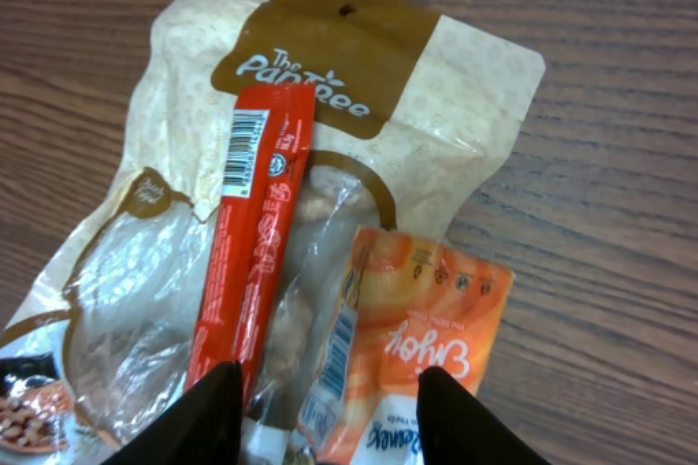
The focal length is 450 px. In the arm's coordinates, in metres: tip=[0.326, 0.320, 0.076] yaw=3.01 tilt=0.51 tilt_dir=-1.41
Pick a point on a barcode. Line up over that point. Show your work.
Barcode: at (251, 118)
Going straight down, the gripper lands at: (355, 347)
Error right in the picture ≈ -0.038 m
Error up in the picture ≈ 0.076 m
Picture right, in the arm's axes = (cos(yaw), sin(yaw)) = (cos(3.01), sin(3.01)) = (-0.991, 0.131)
Picture up, in the arm's axes = (-sin(yaw), cos(yaw)) = (-0.131, -0.991)
Move = error right · picture right + error up · picture up = -0.038 · (-0.991, 0.131) + 0.076 · (-0.131, -0.991) = (0.028, -0.080) m
Goal = tip + move = (0.326, 0.320) + (0.028, -0.080) = (0.354, 0.240) m
Length of the move = √(0.028² + (-0.080)²) = 0.085 m
Lined up to begin with (within 0.02 m)? 0.085 ≥ 0.02, so no
